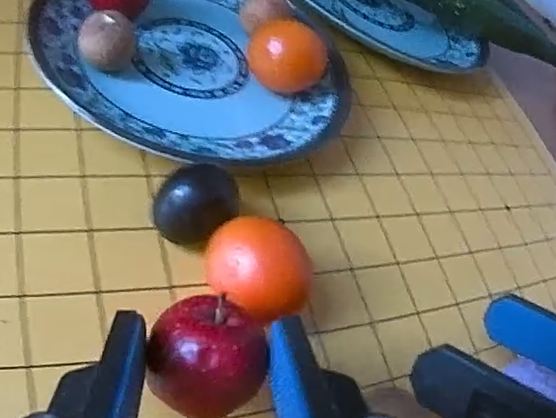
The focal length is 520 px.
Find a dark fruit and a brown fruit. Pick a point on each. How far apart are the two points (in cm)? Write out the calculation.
Dark fruit: at (198, 198), depth ≈ 15.9 cm
Brown fruit: at (104, 37), depth ≈ 19.4 cm
Gap across the image ≈ 7.2 cm
Depth gap = 19.4 − 15.9 = 3.5 cm
Straight-line distance = √(gap across the image² + depth gap²) = √(7.2² + 3.5²) = 8.0 cm
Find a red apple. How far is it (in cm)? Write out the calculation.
Position in the image: (207, 352)
Opposite edges: (156, 323), (255, 392)
Apparent size = √((255 − 156)² + (392 − 323)²) = 121 px
Real size ≈ 2.9 cm
Distance = focal length × real size ÷ apparent size = 520 × 2.9 ÷ 121 = 12.5 cm
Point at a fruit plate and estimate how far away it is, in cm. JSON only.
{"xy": [189, 99], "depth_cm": 21.3}
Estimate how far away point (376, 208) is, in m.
0.212
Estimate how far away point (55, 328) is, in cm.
14.5
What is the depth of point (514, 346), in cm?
16.3
